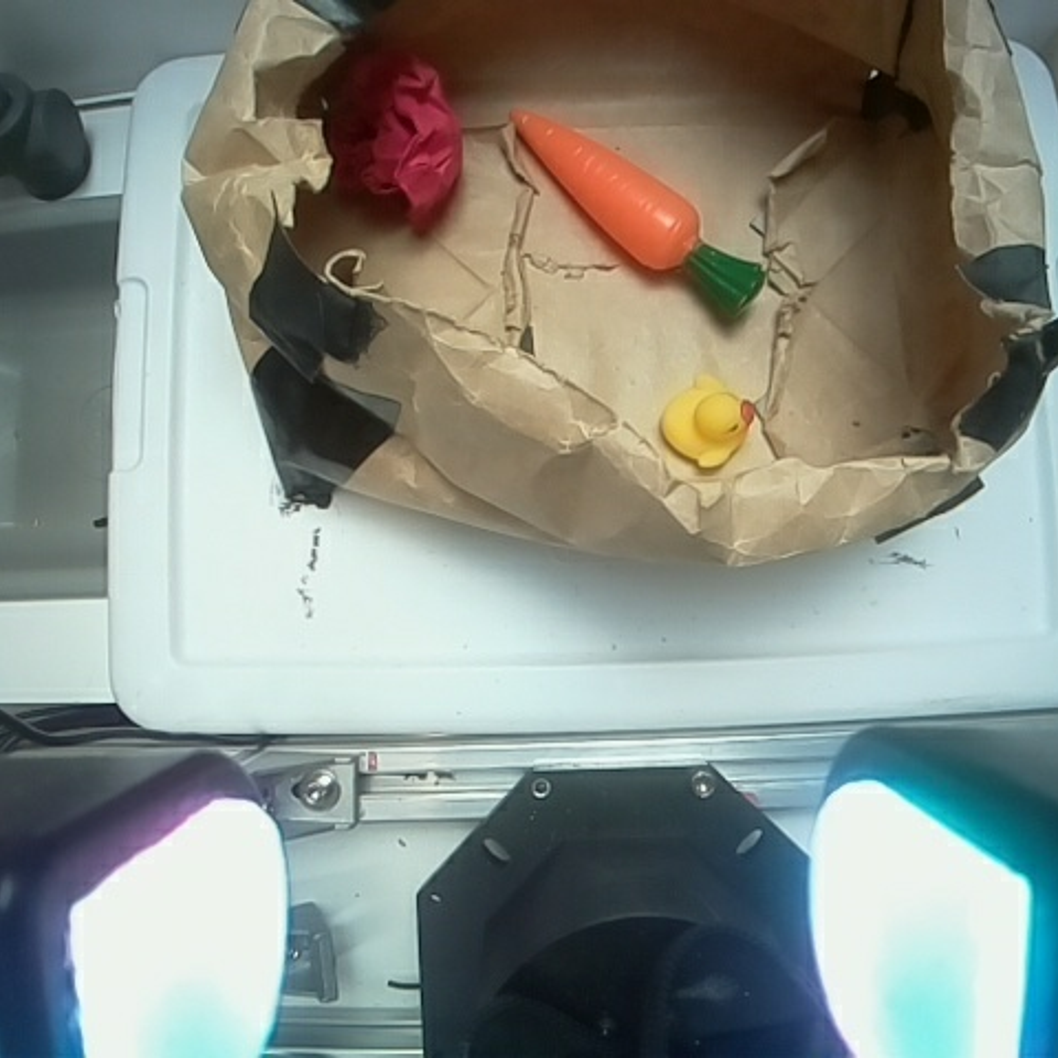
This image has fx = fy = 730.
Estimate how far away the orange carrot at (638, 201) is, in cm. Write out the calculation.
Physical span ≈ 3.0 cm
Endpoints: (607, 236), (658, 179)
Span in the image = √((658 − 607)² + (236 − 179)²) = 76 px
Distance = focal length × physical span / span in the image = 730 × 3.0 / 76 = 28.8 cm
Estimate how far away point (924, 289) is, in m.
0.289
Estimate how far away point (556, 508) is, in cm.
20.3
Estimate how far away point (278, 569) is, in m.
0.295
